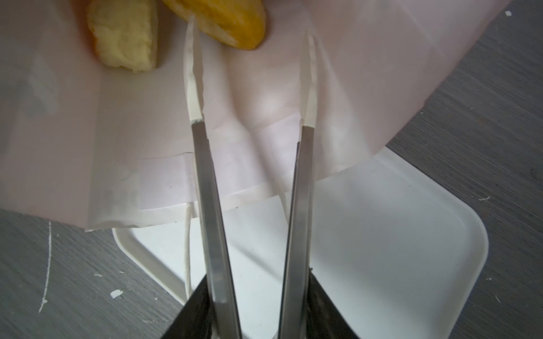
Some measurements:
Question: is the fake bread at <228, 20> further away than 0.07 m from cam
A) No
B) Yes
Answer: B

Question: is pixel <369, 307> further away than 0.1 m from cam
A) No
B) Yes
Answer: B

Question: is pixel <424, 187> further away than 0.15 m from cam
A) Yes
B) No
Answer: A

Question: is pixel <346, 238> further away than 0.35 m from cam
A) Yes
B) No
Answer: B

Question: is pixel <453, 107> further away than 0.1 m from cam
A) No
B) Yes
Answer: B

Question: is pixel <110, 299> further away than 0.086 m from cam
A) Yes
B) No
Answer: A

